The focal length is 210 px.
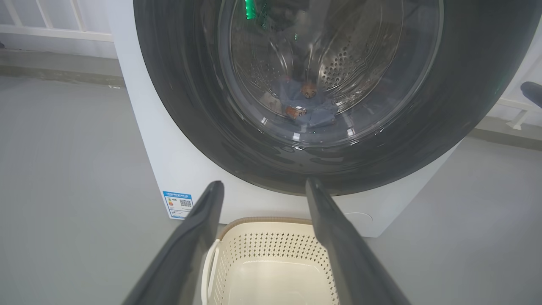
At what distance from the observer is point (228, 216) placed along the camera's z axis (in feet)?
1.535

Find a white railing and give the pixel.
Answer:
(54, 30)

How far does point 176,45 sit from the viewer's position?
0.771 feet

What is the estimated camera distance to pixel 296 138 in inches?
13.69

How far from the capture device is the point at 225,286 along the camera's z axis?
1.391ft

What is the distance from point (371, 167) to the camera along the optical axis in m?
0.331

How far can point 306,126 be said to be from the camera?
356mm

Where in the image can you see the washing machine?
(169,161)

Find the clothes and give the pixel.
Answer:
(305, 105)
